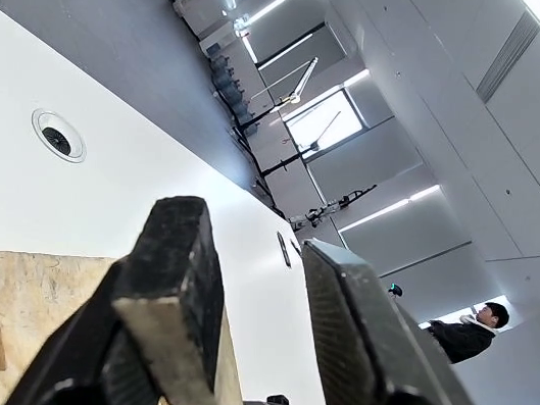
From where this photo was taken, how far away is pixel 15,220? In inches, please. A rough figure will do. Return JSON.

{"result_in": 8}

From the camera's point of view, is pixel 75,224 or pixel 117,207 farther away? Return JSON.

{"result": "pixel 117,207"}

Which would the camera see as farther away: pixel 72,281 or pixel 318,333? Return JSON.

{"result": "pixel 72,281"}

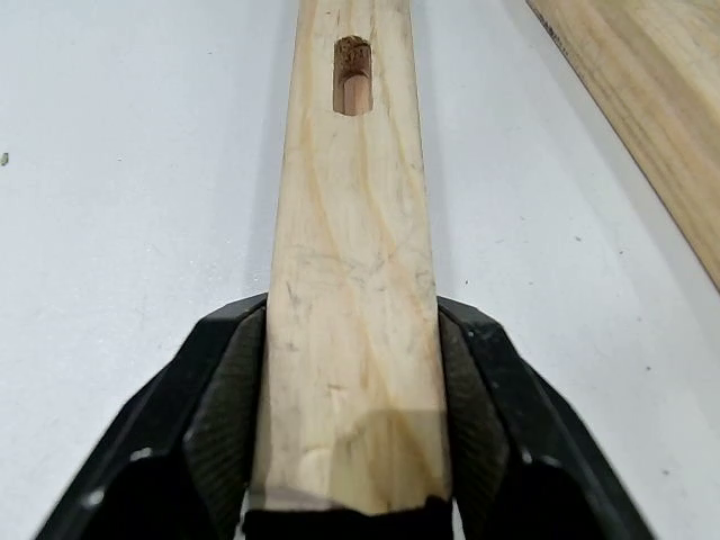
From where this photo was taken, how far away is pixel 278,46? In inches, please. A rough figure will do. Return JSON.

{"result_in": 6}

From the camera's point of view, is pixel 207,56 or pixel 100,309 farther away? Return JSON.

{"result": "pixel 207,56"}

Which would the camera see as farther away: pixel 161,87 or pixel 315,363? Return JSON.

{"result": "pixel 161,87"}

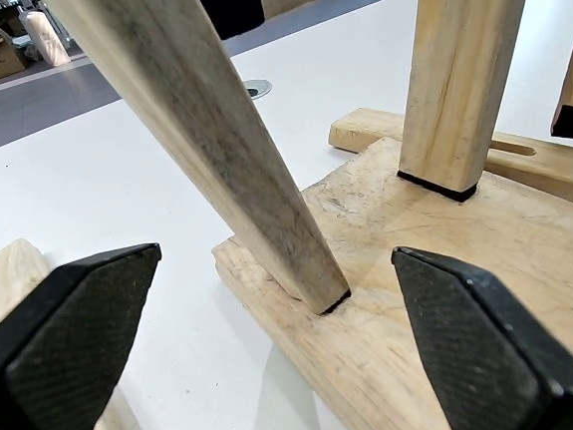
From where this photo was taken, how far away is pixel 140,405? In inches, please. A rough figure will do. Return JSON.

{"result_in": 5}

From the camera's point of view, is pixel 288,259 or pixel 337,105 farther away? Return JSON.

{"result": "pixel 337,105"}

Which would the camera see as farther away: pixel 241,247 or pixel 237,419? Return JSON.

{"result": "pixel 241,247"}

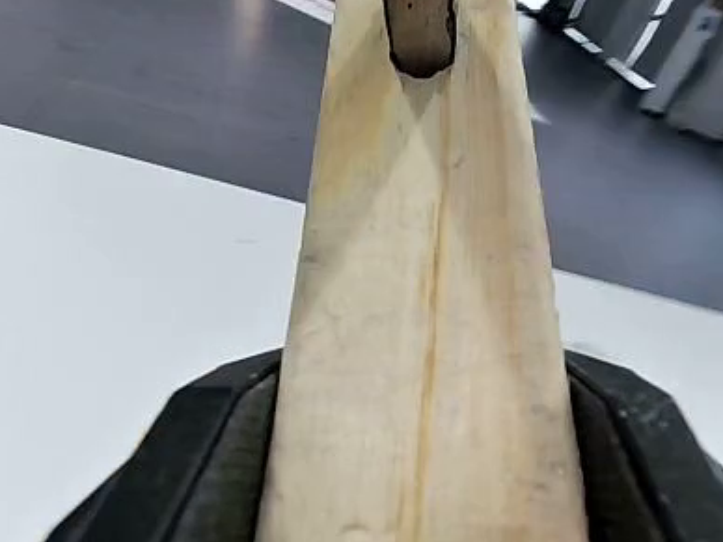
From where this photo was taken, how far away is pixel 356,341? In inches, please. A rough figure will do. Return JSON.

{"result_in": 3}

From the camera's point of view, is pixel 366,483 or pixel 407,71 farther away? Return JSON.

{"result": "pixel 407,71"}

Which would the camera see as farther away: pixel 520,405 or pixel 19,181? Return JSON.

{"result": "pixel 19,181"}

